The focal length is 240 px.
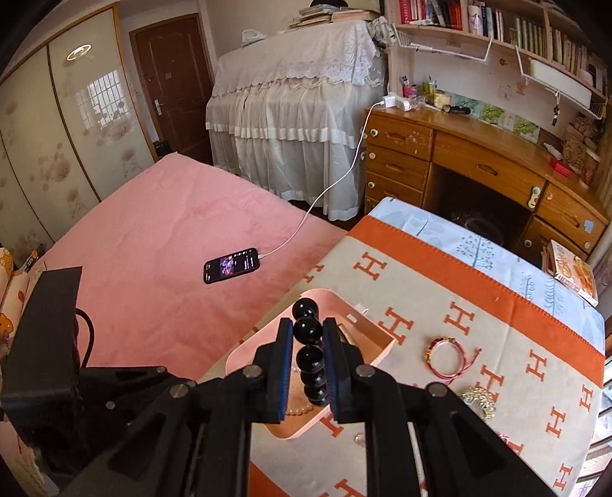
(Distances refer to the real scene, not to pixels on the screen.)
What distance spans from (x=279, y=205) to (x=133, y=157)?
203.9 cm

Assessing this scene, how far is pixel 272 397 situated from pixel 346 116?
1.220 meters

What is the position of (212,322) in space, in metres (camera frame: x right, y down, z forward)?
(-0.215, 0.168, 0.503)

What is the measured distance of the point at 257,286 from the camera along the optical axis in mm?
563

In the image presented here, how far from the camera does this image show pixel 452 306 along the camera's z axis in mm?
314

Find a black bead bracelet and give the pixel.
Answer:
(309,359)

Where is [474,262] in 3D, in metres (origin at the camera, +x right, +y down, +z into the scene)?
(0.314, 0.022, 0.367)

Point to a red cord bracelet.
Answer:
[447, 355]

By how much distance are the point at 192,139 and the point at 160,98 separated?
753 mm

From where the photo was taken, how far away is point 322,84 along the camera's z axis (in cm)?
99.1

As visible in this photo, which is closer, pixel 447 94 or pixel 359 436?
pixel 359 436

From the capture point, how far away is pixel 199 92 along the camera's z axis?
2352 millimetres

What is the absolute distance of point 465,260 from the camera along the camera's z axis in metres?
0.374

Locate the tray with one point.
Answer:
(379,355)

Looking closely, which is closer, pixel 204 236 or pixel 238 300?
pixel 238 300

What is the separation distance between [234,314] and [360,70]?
117.9 centimetres

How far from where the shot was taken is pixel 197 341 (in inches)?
18.43

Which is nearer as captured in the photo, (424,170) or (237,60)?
(424,170)

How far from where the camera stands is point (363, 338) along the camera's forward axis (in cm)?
30.4

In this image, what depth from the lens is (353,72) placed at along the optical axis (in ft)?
3.039
